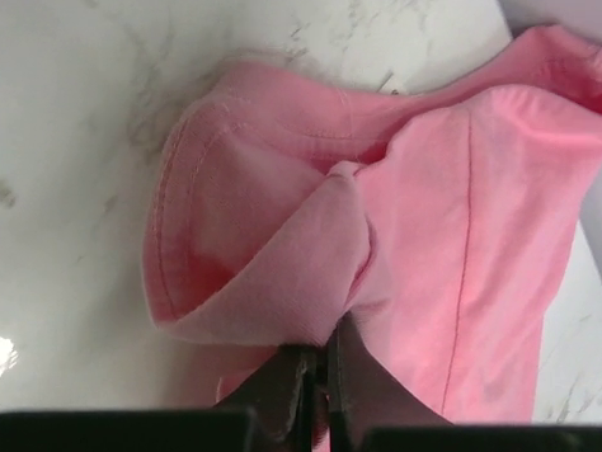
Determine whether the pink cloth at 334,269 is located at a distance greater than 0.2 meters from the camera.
No.
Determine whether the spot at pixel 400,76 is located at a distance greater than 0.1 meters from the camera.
Yes.
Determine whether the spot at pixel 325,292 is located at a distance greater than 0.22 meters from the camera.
No.
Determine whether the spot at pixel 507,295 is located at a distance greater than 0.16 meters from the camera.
Yes.
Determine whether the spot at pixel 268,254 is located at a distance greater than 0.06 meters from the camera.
Yes.
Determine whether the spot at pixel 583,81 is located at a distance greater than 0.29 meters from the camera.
No.
